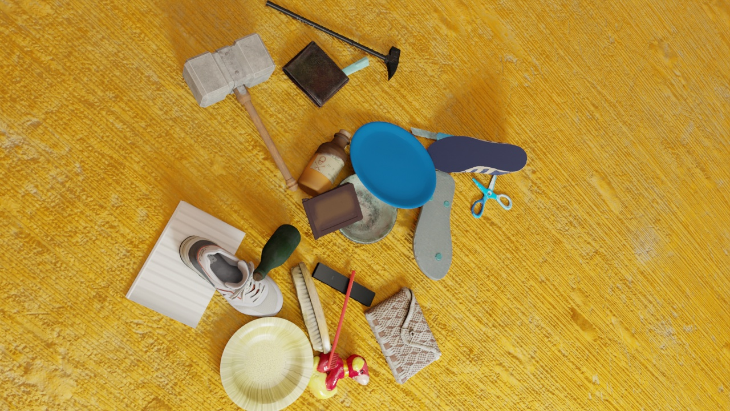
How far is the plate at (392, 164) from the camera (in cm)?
117.9
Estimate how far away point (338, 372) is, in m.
1.065
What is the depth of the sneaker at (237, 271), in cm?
99.6
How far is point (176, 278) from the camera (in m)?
1.022
